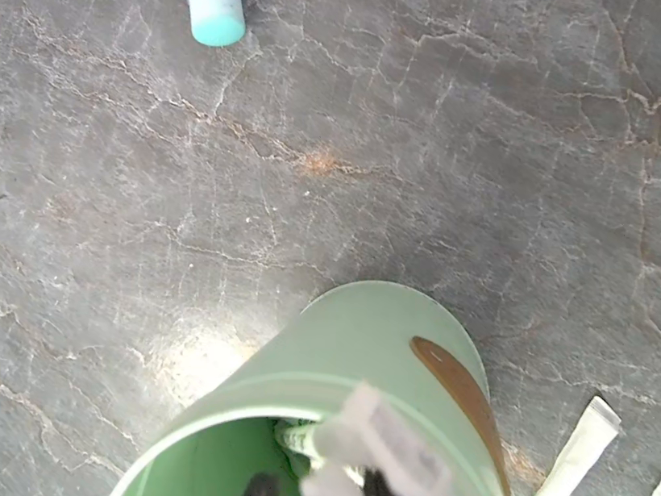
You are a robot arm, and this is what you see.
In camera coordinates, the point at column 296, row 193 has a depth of 27 centimeters.
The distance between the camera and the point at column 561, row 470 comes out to 26 centimeters.
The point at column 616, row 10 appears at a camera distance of 24 centimeters.
